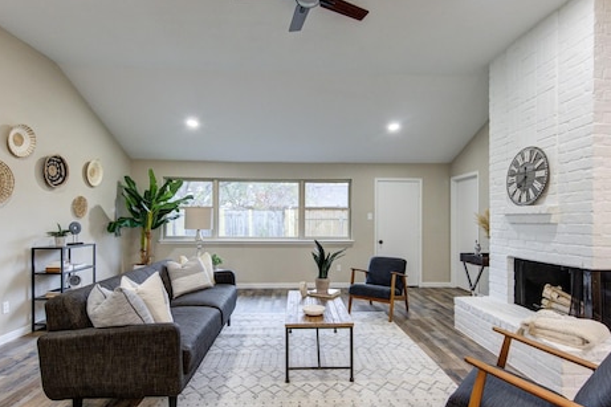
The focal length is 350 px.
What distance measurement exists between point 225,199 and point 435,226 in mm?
3894

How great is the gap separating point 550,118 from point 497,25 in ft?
3.27

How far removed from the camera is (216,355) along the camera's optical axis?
3.14 m

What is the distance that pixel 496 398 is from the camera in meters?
1.68

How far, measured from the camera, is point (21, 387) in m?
2.55

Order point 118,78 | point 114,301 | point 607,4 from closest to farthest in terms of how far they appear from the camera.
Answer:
point 114,301 < point 607,4 < point 118,78

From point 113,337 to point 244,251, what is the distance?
167 inches

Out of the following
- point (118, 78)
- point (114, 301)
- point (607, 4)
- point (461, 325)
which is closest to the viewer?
point (114, 301)

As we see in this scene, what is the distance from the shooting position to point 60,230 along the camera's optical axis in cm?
418

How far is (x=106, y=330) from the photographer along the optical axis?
6.70 feet

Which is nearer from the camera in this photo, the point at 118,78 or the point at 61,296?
the point at 61,296

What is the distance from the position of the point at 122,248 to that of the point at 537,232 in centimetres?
600

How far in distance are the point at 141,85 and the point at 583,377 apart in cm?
541

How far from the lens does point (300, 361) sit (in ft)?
9.95

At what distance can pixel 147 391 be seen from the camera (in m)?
2.04

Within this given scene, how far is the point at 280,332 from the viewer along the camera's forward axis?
3782 mm

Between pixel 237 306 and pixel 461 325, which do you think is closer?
pixel 461 325

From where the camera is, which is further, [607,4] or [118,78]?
[118,78]

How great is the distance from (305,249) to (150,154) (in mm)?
3220

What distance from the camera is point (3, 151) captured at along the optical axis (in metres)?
3.50

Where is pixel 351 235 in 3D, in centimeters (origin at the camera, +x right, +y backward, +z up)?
(85, -636, -59)

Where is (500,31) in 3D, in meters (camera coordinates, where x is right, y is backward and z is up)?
(1.87, -3.40, 1.65)

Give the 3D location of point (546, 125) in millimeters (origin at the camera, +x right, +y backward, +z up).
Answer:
(2183, -3182, 701)
